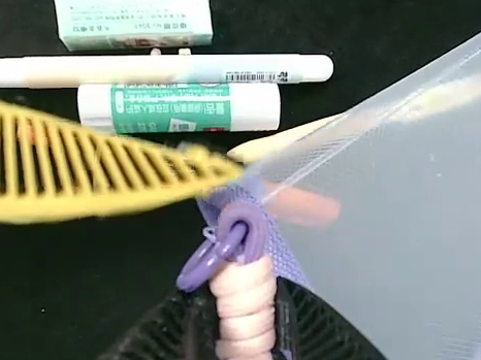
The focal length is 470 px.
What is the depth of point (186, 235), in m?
0.220
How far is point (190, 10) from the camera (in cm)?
19.7
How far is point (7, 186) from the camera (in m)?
0.088
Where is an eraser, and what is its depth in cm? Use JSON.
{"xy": [133, 20], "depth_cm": 19.4}
